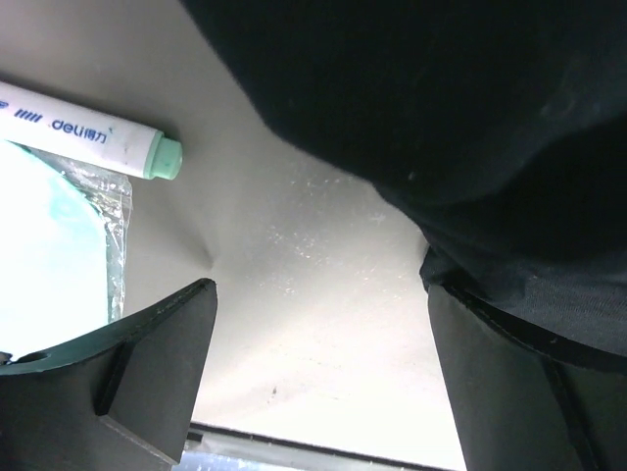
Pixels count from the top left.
Query: left or right of the jaws: the marker at (79,129)
Result: left
Query: What's the camera depth reading for the marker at (79,129) (m)?
Result: 0.093
